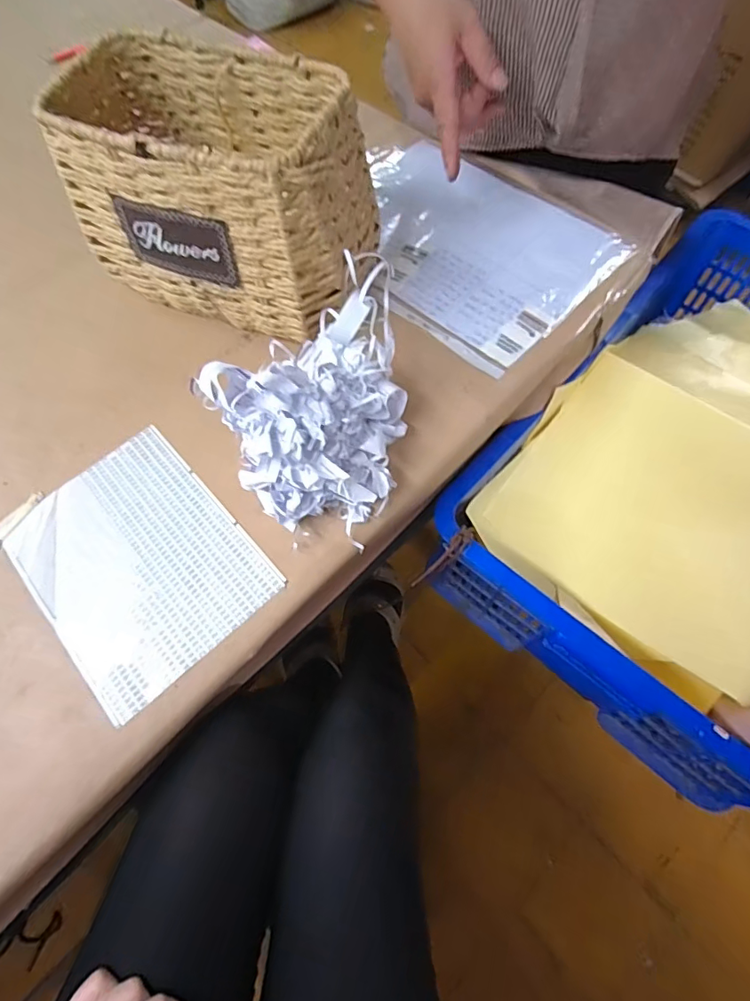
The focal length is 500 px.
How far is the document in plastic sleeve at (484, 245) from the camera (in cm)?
54.8
